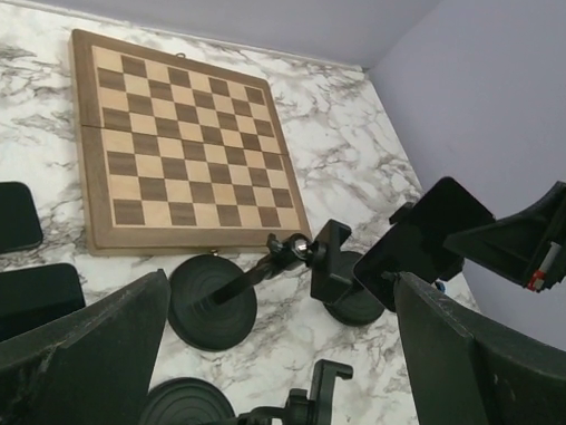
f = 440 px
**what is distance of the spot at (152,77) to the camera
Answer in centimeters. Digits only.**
57.4

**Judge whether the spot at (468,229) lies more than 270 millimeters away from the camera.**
yes

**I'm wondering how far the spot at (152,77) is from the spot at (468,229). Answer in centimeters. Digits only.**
42.8

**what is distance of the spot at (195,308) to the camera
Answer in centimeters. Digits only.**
47.3

